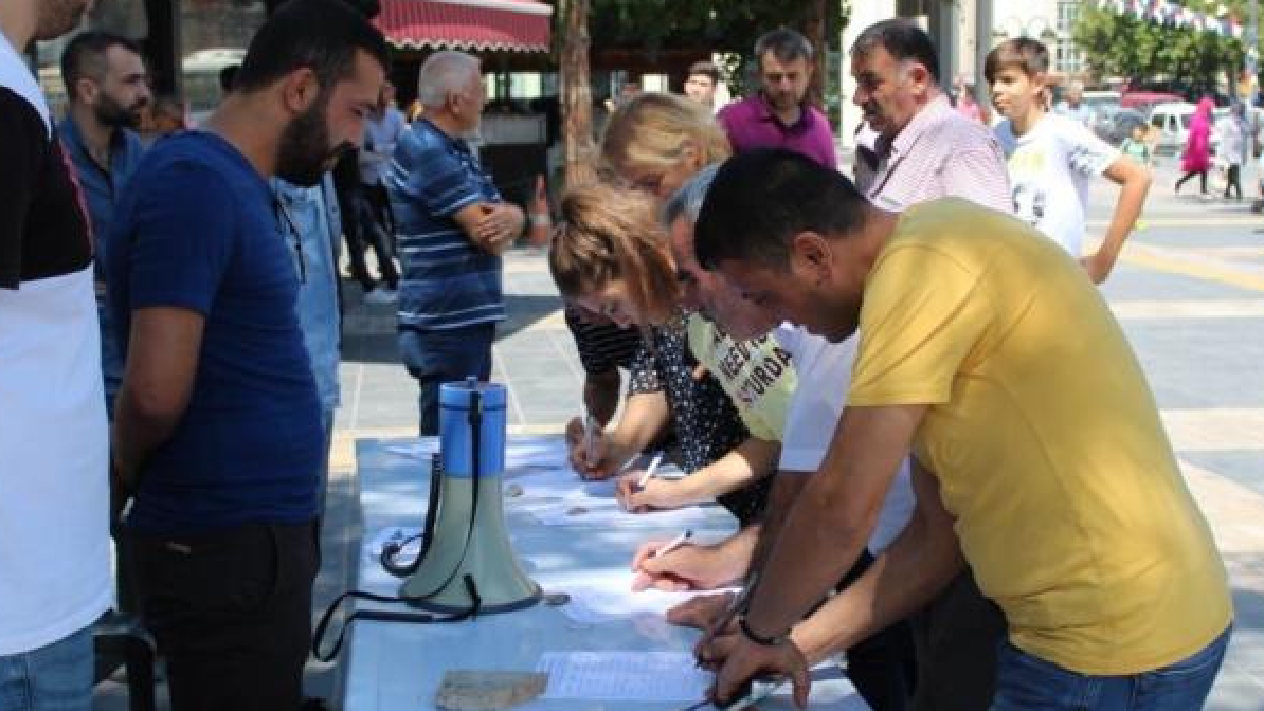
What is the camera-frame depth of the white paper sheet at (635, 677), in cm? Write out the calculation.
Edges: (547, 677), (711, 677)
Actual span parallel to the image plane ≈ 23.9 cm
Span in pixels = 711 - 547 = 164 px
Focal length ≈ 1730 px
Depth = focal length × actual span / span in pixels = 1730 × 23.9 / 164 = 252.1 cm
